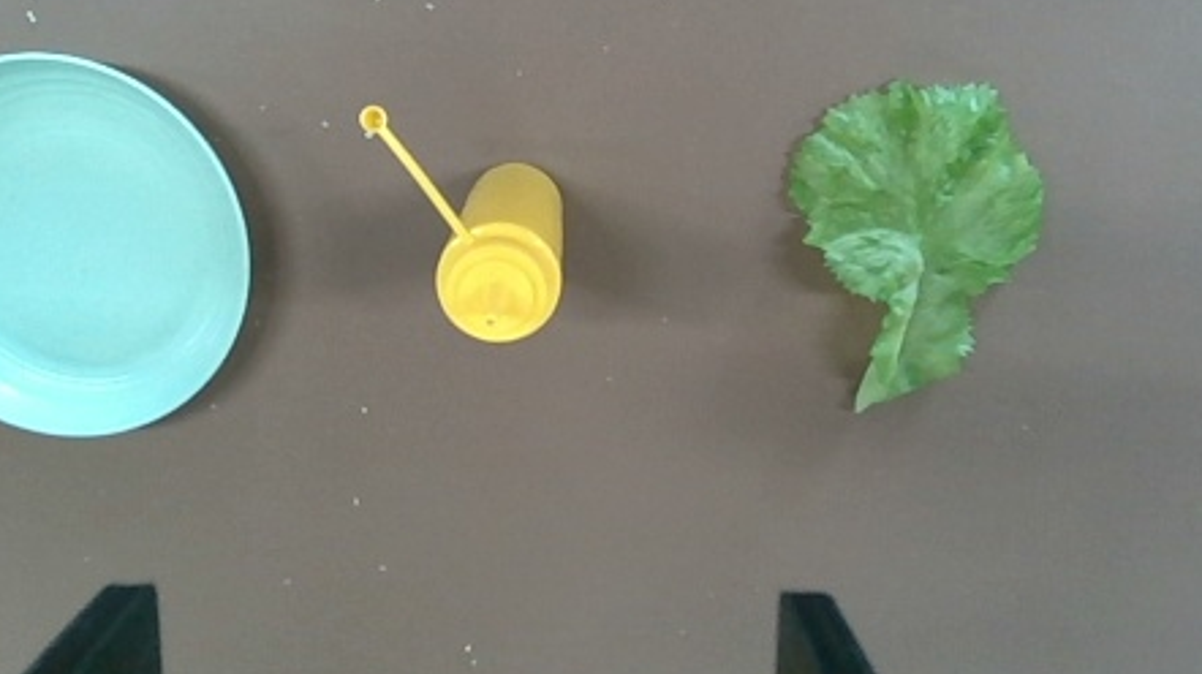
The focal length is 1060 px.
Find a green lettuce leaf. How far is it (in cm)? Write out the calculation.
Location: (912, 186)
Opposite edges: (885, 89), (967, 353)
Size in pixels = sqrt((967 - 885)^2 + (353 - 89)^2) = 276 px
Real size ≈ 14.3 cm
Distance = focal length * real size / size in pixels = 1060 * 14.3 / 276 = 54.9 cm
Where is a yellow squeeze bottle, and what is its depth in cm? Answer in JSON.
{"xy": [501, 281], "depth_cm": 38.9}
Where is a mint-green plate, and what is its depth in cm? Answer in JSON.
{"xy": [55, 221], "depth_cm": 54.2}
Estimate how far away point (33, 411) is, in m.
0.551
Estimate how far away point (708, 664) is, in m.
0.591
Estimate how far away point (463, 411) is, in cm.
56.3
